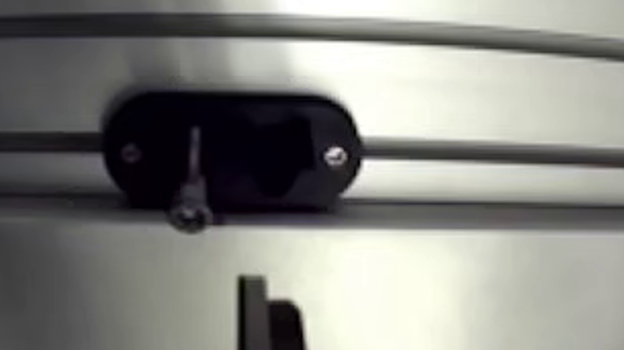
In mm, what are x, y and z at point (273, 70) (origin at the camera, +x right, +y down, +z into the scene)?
(-15, -41, 309)

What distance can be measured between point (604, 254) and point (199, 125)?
0.192 metres

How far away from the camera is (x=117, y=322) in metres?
0.337

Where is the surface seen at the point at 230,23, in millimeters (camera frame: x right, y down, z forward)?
(-31, -59, 302)

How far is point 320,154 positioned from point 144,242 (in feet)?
0.269

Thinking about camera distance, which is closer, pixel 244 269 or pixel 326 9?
pixel 326 9

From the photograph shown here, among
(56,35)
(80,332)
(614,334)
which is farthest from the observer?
(614,334)

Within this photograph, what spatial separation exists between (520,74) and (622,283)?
11.6 centimetres

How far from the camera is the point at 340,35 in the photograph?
309mm

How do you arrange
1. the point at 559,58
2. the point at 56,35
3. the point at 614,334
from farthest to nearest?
the point at 614,334, the point at 559,58, the point at 56,35

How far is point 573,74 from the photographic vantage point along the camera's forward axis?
1.050 feet

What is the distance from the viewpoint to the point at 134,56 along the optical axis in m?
0.301

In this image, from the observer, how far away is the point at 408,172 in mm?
333

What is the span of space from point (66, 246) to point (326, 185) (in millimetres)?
112

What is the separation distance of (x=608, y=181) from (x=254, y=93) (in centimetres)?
16.6

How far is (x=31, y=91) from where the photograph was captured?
0.991 ft

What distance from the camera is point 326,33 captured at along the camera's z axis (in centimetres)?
30.8

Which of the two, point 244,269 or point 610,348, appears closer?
point 244,269

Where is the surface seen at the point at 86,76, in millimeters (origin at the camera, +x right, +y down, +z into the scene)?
(-89, -40, 302)

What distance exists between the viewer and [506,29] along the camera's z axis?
1.030 ft

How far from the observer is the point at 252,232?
1.067ft

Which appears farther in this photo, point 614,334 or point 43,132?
point 614,334

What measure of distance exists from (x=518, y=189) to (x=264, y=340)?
0.747 feet
